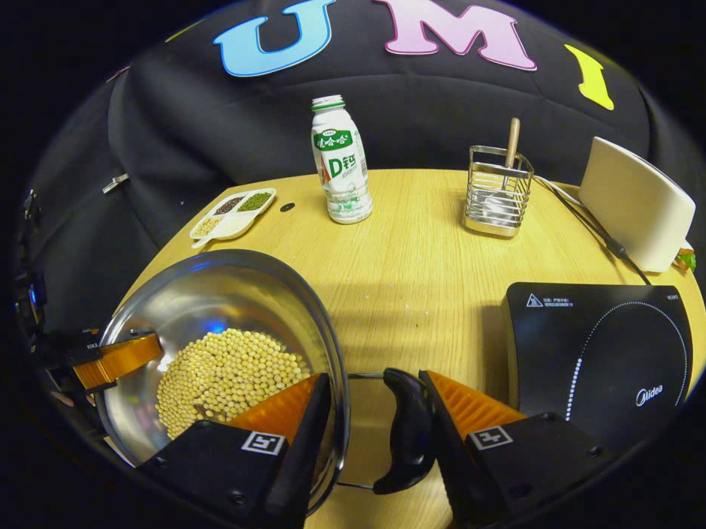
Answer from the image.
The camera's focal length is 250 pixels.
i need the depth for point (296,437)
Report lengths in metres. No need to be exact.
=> 0.07 metres
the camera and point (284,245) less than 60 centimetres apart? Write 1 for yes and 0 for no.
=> 1
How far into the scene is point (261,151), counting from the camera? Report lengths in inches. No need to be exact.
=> 23 inches
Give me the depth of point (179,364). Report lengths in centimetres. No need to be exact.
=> 19 centimetres
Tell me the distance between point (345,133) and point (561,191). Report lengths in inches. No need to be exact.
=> 16 inches
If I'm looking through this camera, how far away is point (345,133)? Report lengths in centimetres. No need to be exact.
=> 25 centimetres
